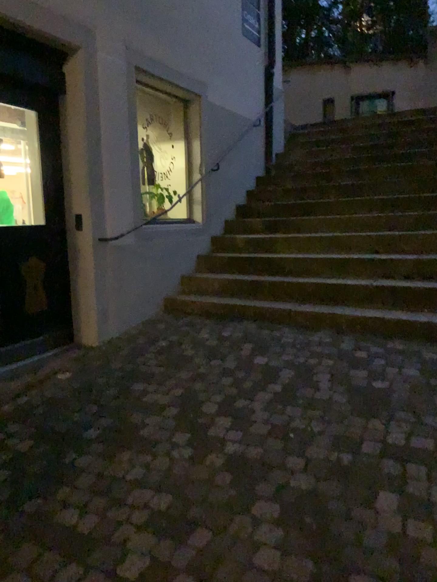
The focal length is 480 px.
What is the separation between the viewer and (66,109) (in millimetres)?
3420

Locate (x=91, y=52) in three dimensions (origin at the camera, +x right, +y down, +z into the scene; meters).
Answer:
(-0.89, -1.64, 3.41)

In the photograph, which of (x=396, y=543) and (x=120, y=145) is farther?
(x=120, y=145)

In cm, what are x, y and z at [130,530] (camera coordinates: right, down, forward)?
(-33, 91, 180)

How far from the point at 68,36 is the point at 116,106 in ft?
1.92

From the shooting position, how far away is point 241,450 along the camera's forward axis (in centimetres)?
221

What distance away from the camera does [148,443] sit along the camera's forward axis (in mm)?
2336

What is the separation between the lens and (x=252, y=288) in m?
4.32

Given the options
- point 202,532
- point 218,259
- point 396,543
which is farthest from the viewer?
point 218,259

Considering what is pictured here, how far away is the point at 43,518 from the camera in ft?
6.25

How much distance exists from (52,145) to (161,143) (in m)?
1.31

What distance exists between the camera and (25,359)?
3.23 m

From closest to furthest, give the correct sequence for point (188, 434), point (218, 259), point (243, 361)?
1. point (188, 434)
2. point (243, 361)
3. point (218, 259)

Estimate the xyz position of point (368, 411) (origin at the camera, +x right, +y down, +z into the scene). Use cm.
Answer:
(75, 63, 240)

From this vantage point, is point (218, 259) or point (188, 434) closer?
point (188, 434)

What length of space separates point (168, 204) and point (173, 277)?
0.76 m

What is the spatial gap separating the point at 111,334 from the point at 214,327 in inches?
31.9

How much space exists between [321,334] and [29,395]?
202 cm

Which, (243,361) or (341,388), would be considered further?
(243,361)

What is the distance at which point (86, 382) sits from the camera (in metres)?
3.08

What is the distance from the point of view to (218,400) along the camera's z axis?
8.82 ft

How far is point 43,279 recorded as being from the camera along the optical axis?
11.2 ft

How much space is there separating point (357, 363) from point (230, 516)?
1.46 metres
